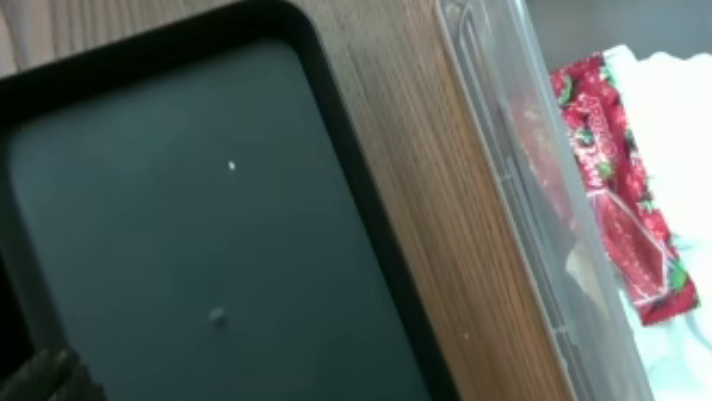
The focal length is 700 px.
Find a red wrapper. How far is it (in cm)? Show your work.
Pixel: (635, 236)
Edge pixels: (569, 64), (669, 317)
Apparent span = √((669 − 569)² + (317 − 64)²) = 272 px
Real span ≈ 13.6 cm
Distance from the camera = focal length × real span / apparent span = 700 × 13.6 / 272 = 35.0 cm
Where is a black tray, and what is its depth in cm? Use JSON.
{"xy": [156, 223], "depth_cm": 34.8}
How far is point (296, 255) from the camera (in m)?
0.356
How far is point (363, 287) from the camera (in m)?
0.359
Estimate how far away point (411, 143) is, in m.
0.374
